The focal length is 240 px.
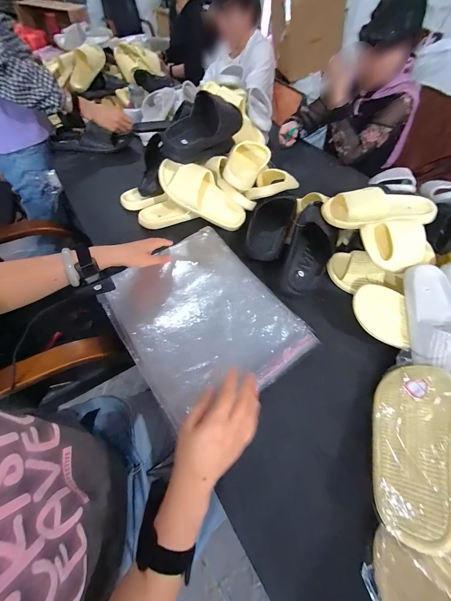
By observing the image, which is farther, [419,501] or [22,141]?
[22,141]

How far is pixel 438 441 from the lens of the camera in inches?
12.81

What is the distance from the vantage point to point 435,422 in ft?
1.120

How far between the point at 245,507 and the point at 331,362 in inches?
11.58

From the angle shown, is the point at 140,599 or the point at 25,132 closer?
the point at 140,599

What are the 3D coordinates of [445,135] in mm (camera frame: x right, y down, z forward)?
(1037, -777, 1124)

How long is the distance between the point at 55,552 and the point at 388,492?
0.383 metres

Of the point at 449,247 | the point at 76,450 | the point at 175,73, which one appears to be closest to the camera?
the point at 76,450

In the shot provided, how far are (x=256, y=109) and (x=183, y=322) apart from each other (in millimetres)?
965

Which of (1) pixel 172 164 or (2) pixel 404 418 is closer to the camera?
(2) pixel 404 418

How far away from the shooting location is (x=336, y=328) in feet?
1.706

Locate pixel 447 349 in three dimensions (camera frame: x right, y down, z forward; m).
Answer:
(0.381, 0.084, 0.408)

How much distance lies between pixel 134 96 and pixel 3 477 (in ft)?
4.255

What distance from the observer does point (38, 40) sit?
168.7 centimetres

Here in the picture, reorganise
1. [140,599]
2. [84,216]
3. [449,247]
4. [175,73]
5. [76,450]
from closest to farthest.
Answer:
[140,599] < [76,450] < [449,247] < [84,216] < [175,73]

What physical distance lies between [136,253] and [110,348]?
1.056 feet

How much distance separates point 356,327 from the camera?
51.1cm

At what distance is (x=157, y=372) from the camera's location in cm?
43.3

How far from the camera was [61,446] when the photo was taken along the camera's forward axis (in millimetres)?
313

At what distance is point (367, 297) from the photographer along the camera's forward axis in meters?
0.482

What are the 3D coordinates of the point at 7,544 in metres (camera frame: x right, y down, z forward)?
(-0.178, 0.198, 0.194)

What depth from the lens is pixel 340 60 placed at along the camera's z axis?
2.736ft

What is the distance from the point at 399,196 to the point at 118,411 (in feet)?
2.730
